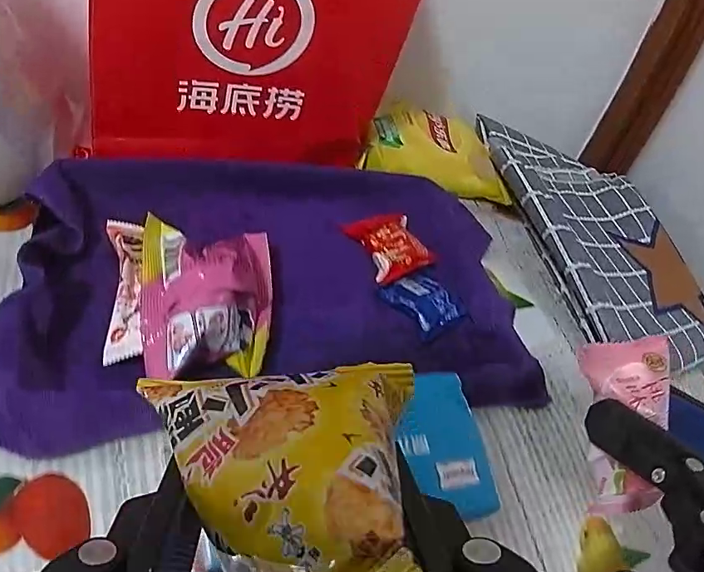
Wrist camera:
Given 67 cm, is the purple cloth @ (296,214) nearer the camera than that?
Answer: Yes.
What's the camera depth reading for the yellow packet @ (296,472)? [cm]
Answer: 8.8
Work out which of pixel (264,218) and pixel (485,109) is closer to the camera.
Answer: pixel (264,218)
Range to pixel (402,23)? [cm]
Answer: 34.1
